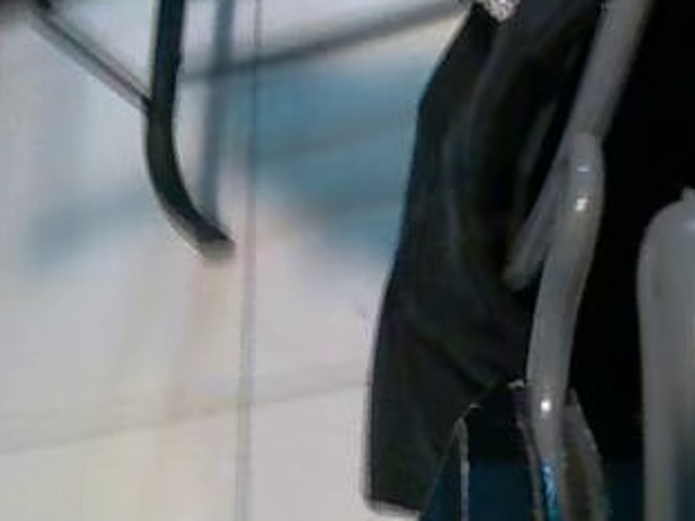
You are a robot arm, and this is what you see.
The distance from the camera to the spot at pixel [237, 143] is 973 millimetres.
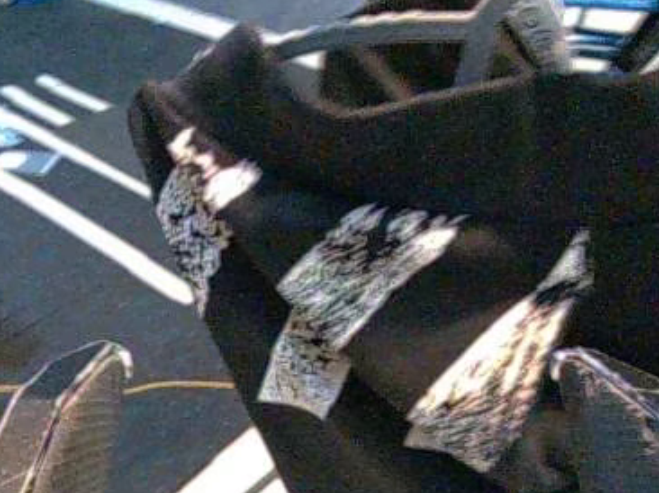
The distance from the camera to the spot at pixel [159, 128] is 282 millimetres.
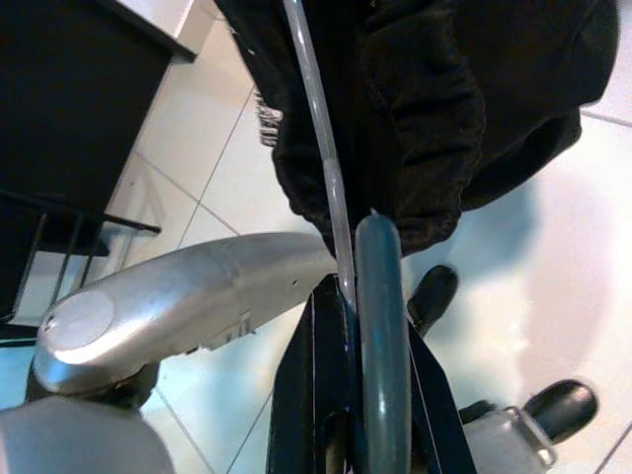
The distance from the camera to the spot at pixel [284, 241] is 413 millimetres.
